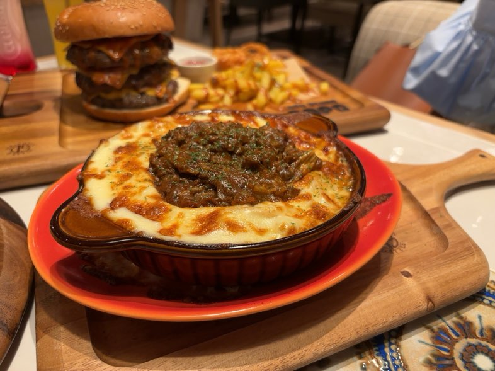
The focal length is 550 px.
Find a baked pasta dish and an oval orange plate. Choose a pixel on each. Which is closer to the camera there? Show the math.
Baked pasta dish: at (219, 179), depth ≈ 33.4 cm
Oval orange plate: at (247, 303), depth ≈ 29.8 cm
Depths: 29.8 < 33.4
Answer: oval orange plate
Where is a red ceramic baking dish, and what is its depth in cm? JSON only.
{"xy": [242, 222], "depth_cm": 30.4}
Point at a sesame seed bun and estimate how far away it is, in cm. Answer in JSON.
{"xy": [140, 111], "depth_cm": 58.6}
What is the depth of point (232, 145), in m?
0.360
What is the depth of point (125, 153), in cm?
37.0
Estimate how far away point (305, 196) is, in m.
0.333
